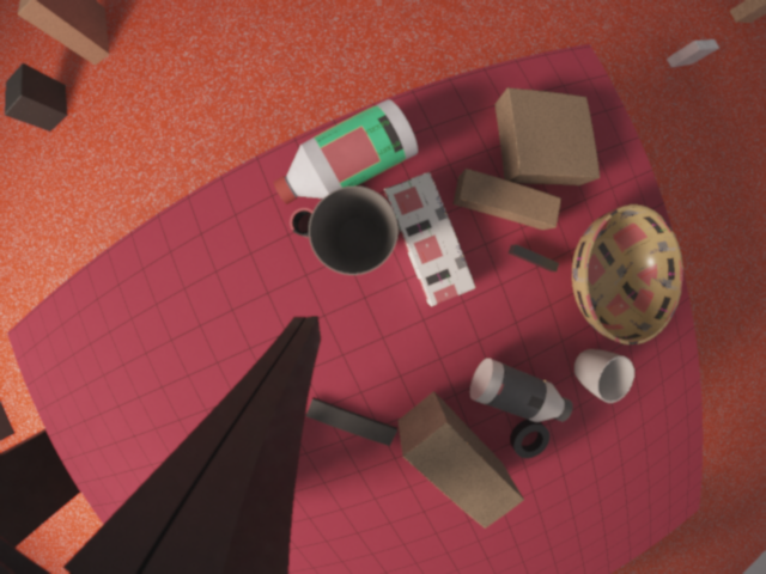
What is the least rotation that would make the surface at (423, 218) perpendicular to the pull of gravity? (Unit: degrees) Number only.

0

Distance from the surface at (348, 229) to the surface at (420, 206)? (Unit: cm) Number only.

8.7

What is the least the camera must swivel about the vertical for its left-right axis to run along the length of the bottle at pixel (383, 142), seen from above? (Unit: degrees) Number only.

29

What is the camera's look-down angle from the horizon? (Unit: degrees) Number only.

86

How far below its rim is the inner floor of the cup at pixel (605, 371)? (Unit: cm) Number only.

6.7

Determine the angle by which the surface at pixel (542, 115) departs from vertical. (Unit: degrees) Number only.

90

